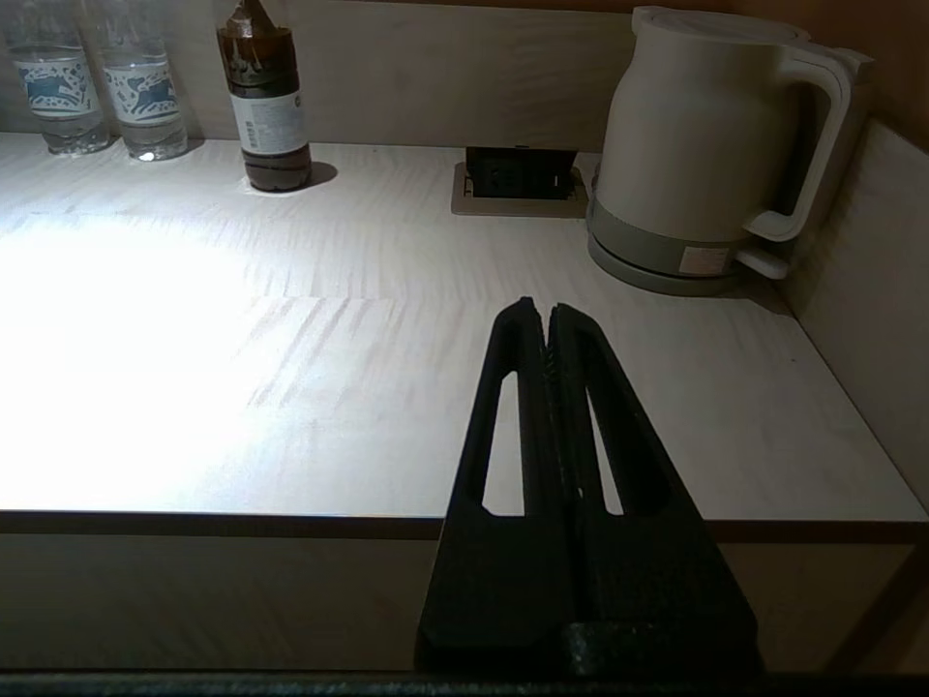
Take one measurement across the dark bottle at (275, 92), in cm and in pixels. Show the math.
True size ≈ 6.1 cm
Edge pixels: (231, 100), (299, 88)
Size in pixels = √((299 − 231)² + (100 − 88)²) = 69 px
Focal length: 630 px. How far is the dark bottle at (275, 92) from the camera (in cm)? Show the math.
Distance = focal length × true size ÷ size in pixels = 630 × 6.1 ÷ 69 = 55.7 cm
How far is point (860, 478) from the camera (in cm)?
36.0
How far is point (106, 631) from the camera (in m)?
0.38
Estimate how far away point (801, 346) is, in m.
0.46
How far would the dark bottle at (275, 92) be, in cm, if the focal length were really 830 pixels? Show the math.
Distance = focal length × true size ÷ size in pixels = 830 × 6.1 ÷ 69 = 73.4 cm
